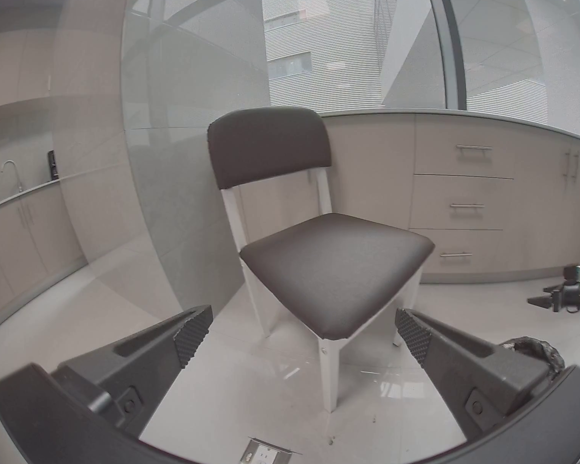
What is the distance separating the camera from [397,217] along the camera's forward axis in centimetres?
72.3

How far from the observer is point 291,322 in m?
0.80

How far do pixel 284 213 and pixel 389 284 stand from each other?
62.5 cm

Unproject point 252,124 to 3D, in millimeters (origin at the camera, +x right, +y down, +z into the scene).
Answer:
(-99, -275, 458)

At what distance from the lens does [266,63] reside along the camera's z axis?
3.390 feet

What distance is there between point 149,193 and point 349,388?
856mm

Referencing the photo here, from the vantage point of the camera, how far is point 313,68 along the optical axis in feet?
3.11

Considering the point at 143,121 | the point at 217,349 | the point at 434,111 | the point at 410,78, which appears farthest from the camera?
the point at 410,78

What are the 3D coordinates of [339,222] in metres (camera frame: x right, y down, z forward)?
(0.152, -0.029, 0.586)

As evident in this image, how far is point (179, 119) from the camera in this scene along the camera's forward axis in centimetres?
56.3

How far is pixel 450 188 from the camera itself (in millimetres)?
596

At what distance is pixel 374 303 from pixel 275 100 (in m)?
1.31

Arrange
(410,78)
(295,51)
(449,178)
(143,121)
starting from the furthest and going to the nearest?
(295,51) > (410,78) > (449,178) > (143,121)

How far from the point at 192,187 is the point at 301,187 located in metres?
0.43

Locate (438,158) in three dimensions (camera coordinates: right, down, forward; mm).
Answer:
(541, -255, 568)

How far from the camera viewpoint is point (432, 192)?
0.63 metres

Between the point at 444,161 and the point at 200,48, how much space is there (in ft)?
3.46

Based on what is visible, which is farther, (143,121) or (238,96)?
(238,96)

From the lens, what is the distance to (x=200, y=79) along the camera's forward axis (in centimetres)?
60.1

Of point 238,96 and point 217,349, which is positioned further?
point 238,96

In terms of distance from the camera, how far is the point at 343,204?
778 mm

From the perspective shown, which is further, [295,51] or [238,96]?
[295,51]

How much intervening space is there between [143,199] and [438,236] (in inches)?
42.30
